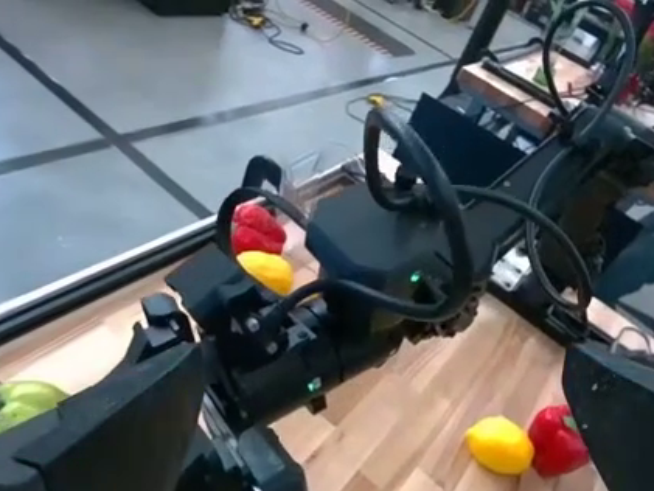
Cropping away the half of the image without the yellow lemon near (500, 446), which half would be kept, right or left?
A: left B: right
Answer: B: right
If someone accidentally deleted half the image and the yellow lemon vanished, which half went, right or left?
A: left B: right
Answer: B: right
